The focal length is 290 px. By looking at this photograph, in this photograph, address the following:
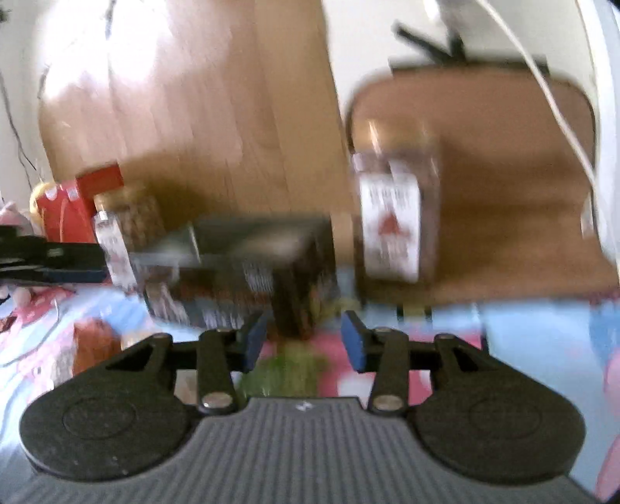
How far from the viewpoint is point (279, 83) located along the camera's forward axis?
0.32 meters

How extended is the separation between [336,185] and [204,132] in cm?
20.7

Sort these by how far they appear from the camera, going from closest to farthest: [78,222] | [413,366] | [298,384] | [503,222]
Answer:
[413,366] < [298,384] < [503,222] < [78,222]

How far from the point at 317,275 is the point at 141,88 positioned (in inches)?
16.30

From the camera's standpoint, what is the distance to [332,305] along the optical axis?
0.908 feet

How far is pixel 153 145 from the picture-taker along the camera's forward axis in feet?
1.35

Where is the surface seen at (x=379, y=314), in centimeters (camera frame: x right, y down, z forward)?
(6.9, 5.9, 25.2)

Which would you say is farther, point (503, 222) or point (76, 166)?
point (76, 166)

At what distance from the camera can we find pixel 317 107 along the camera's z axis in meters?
0.33

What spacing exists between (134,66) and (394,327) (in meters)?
0.53

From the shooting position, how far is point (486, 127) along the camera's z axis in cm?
26.2

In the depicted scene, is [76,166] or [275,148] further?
[76,166]

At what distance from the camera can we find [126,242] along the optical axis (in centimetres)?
33.8

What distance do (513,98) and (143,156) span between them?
557 millimetres

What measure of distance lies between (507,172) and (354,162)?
19.8cm

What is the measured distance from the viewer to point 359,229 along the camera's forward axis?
275 millimetres

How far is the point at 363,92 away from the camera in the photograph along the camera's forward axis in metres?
0.30

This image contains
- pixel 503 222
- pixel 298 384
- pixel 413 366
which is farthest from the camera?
pixel 503 222

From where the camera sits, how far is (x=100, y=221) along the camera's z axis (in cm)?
33.6

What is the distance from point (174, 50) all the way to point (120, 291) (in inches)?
14.75

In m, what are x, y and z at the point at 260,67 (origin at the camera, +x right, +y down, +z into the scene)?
(-0.057, -0.235, 0.315)

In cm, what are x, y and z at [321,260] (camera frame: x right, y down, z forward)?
(1.5, 1.0, 26.5)

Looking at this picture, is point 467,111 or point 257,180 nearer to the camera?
point 467,111
